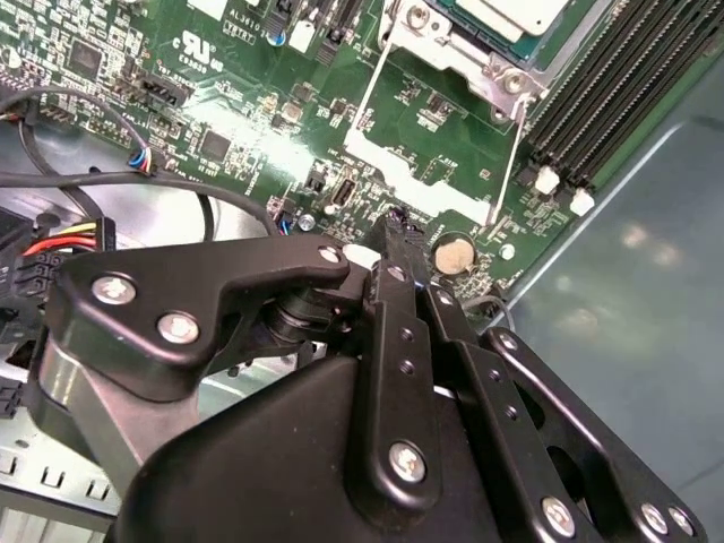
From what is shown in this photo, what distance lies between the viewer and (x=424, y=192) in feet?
0.687

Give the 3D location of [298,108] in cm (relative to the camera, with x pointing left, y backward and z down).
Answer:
(2.6, -18.7, -6.8)

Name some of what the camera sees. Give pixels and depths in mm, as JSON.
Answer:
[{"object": "socket", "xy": [474, 55], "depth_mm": 172}, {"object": "cover", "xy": [425, 198], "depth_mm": 211}]

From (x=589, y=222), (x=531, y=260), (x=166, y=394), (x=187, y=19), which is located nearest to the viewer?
(x=166, y=394)

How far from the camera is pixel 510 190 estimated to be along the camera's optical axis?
20.9 centimetres

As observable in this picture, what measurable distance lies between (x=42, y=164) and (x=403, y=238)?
0.527 feet

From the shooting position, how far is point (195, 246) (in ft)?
0.297

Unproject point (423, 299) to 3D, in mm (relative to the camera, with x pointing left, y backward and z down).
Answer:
(-18, -127, 9)

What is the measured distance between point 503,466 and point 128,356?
0.061 m

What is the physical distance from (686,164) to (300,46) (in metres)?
0.155

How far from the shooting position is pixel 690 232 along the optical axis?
0.159 metres

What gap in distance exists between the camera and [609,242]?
0.193m

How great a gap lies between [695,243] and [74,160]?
265 mm

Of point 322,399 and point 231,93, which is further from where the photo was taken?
point 231,93

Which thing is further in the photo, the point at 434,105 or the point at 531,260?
the point at 531,260

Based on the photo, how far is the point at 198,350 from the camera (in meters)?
0.068

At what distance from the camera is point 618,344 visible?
166 mm

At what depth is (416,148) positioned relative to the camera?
19.8 centimetres
